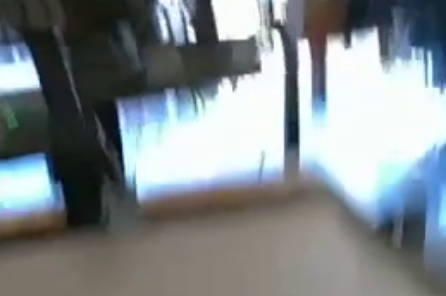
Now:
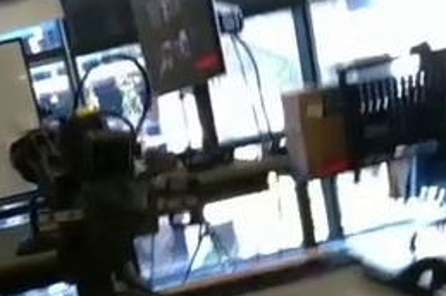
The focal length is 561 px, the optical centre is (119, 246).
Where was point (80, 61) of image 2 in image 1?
out of view
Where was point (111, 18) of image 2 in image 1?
out of view
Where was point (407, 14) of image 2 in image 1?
out of view
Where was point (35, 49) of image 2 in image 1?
out of view
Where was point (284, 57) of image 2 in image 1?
out of view
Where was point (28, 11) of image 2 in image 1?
out of view
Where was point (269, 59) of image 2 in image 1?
out of view
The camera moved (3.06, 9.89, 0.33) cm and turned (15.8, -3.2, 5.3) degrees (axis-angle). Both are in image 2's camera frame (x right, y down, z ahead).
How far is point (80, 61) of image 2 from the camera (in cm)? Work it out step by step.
Match in image 1: out of view, so can't triangulate
Depth by eye ≈ 368.2 cm
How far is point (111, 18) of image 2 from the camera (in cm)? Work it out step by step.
Match in image 1: out of view, so can't triangulate
Depth by eye ≈ 369.1 cm
